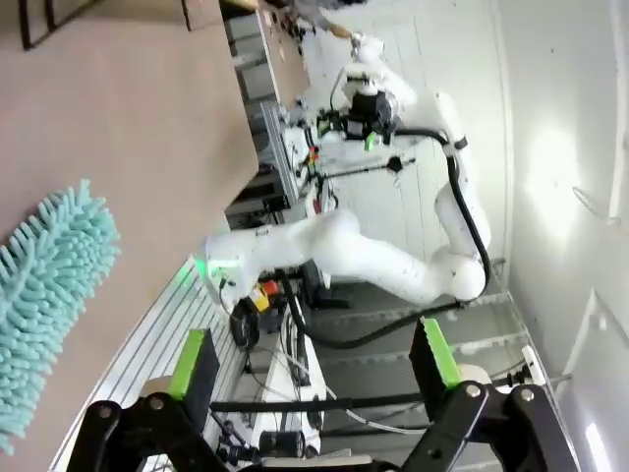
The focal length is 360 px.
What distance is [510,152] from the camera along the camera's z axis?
3.212 metres

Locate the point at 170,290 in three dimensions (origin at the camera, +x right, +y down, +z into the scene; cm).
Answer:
(-31.8, 10.7, 72.9)

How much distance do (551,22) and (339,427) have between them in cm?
353.3

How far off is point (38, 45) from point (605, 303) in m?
2.765

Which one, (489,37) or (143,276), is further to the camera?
(489,37)

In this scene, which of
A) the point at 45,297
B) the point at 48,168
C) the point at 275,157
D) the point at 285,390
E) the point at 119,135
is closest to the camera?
the point at 45,297

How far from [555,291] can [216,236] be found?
9.459 feet

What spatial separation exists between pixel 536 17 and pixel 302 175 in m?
2.224

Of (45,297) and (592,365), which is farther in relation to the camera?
(592,365)

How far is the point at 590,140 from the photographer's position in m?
1.763

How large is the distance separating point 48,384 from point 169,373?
428 mm

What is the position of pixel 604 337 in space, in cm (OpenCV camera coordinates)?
(196.4, 65.7, 179.5)

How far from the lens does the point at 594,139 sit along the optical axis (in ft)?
5.615

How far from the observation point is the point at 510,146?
10.433 feet

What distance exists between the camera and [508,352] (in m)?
2.807

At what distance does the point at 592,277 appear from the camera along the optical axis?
1.951 m

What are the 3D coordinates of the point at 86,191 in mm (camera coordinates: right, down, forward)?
(-238, -52, 314)

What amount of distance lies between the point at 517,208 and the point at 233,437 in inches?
139.40

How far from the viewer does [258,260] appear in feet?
2.896

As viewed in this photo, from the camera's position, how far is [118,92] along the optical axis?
0.419 meters

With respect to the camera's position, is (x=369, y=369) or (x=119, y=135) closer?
(x=119, y=135)

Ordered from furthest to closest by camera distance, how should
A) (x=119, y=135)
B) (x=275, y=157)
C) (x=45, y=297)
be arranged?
(x=275, y=157) → (x=119, y=135) → (x=45, y=297)

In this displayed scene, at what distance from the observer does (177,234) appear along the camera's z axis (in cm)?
55.2
